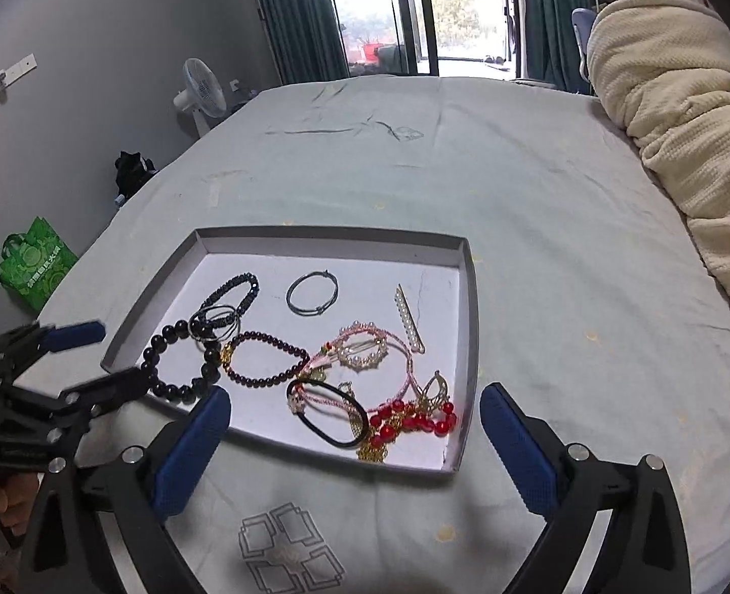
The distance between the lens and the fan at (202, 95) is 123.7 centimeters.
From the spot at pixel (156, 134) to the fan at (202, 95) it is 33.2 centimeters.
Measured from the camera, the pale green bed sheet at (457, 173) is 38.2 centimeters away.
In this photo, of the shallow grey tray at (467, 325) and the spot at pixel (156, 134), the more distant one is the spot at pixel (156, 134).
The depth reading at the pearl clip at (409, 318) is 24.6 centimeters.
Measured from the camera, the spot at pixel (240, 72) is 173.9 centimeters away.
